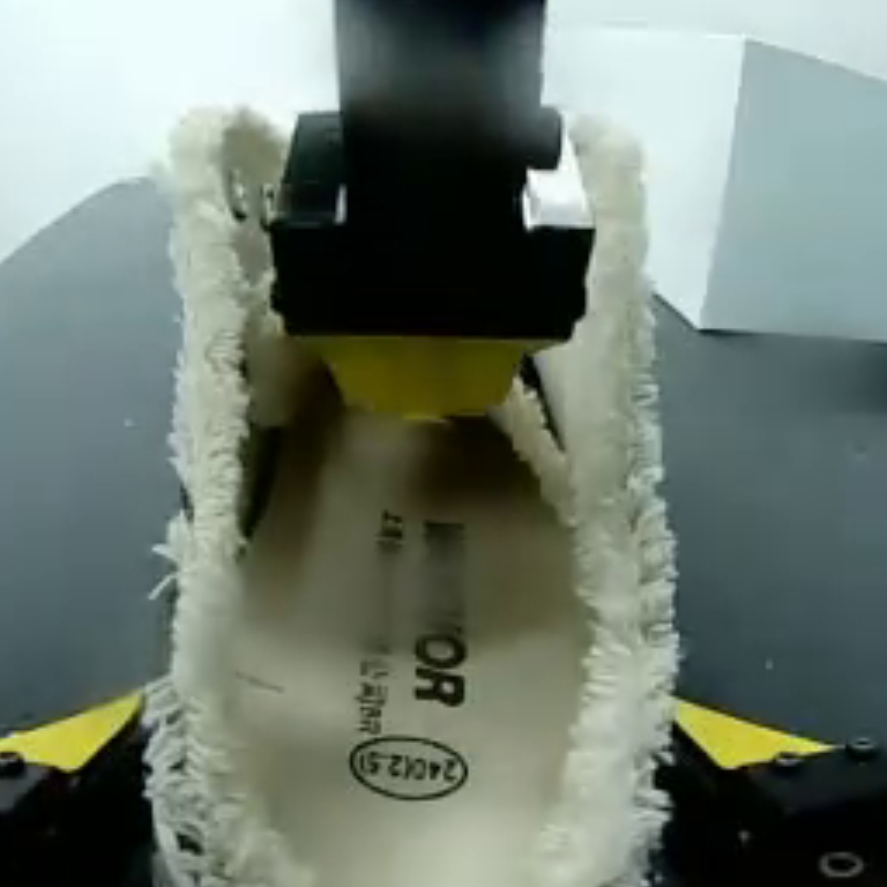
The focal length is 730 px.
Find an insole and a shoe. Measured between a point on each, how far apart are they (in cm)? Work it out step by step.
Insole: pixel (414, 632), depth: about 12.4 cm
Shoe: pixel (414, 705), depth: about 11.1 cm
Offset in the image plane: about 0.9 cm
Depth offset = 12.4 - 11.1 = 1.3 cm
Distance = sqrt(offset in the image plane^2 + depth offset^2) = sqrt(0.9^2 + 1.3^2) = 1.6 cm
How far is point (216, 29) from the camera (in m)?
1.245
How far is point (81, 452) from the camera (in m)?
0.212
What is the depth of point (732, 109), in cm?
27.2
